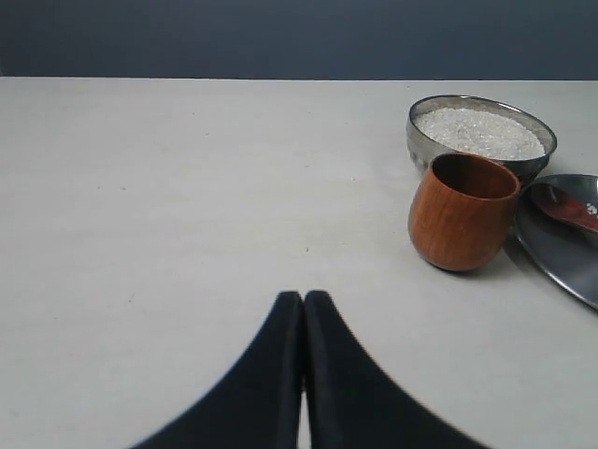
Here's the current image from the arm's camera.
Which is nearer in depth, the point at <485, 365> or the point at <263, 204>? Reply in plain English.
It's the point at <485, 365>.
The point at <348, 209> vs the point at <137, 98>: is the first one farther from the camera? (Y/N)
N
Which is farther out, the point at <34, 327> or the point at <302, 116>? Reply in plain English.
The farther one is the point at <302, 116>.
Guess how far the point at <23, 362> is from the lens. (Unit: inches) Reply in plain English.
Roughly 10.9 inches from the viewpoint.
